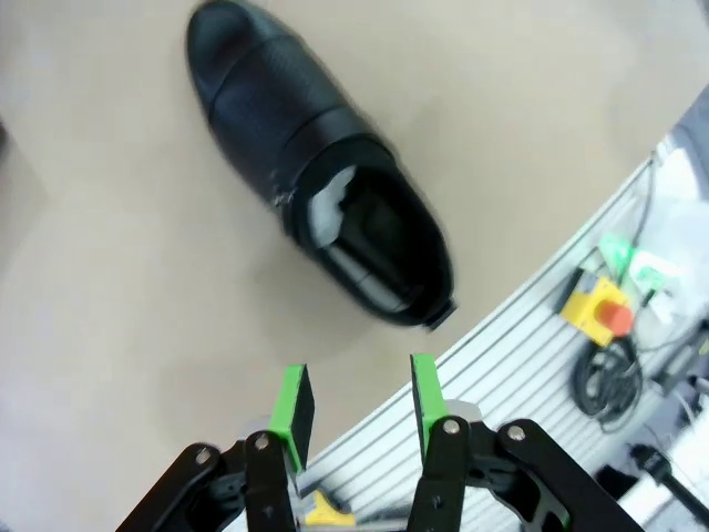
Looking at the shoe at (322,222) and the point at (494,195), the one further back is the point at (494,195).
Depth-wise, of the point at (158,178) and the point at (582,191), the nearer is the point at (158,178).
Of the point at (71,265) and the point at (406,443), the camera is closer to the point at (71,265).
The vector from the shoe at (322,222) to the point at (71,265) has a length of 23 centimeters.
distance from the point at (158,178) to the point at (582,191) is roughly 36 centimeters
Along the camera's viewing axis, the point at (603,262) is 49 centimeters out.
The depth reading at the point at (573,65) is 30 centimeters.
